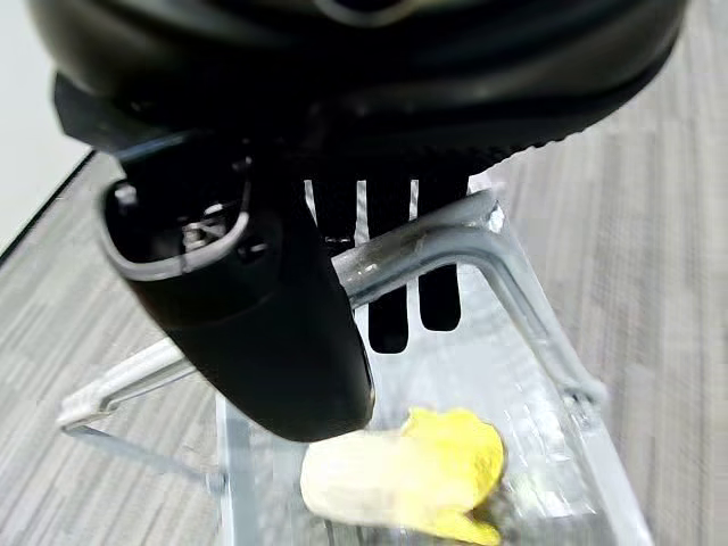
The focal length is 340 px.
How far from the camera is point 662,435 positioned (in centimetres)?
49.0

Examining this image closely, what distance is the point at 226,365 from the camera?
69 mm

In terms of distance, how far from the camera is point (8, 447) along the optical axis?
3.898 feet

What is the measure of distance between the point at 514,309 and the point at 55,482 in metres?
1.415

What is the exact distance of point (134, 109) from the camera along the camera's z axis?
5.1 centimetres

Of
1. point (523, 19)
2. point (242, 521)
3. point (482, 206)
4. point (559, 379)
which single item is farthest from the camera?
point (242, 521)

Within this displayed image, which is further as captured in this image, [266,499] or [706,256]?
[706,256]

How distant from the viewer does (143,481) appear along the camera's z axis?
0.854 m

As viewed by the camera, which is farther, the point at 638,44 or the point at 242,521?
the point at 242,521

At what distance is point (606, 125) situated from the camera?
31.36 inches

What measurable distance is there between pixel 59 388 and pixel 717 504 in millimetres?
1755

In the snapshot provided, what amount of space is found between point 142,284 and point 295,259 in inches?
0.98

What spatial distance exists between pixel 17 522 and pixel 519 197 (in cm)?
164.6

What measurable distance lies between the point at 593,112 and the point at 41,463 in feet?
5.141

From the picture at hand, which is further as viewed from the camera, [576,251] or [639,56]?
[576,251]

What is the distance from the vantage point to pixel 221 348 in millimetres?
65

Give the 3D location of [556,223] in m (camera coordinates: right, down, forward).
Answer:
(0.409, -0.125, 0.727)

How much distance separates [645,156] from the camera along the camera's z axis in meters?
0.718

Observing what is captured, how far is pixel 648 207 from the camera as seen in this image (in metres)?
0.663

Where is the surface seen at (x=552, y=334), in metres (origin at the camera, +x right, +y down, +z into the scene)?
(0.061, 0.017, 0.111)

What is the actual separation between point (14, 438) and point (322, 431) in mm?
1729

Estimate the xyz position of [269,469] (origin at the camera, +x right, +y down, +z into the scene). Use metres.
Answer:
(-0.076, 0.151, 0.280)

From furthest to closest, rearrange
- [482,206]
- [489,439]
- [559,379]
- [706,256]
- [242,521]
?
[706,256] > [489,439] > [242,521] > [559,379] > [482,206]
